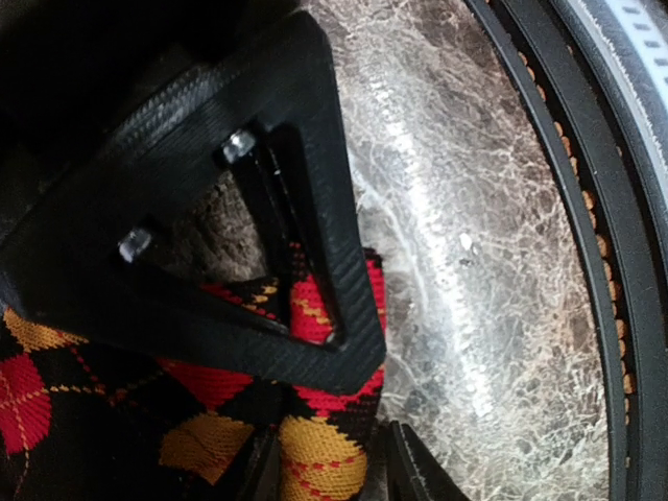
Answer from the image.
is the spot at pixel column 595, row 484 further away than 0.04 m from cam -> Yes.
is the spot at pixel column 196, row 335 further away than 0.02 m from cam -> Yes.
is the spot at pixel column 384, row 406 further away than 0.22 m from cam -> No.
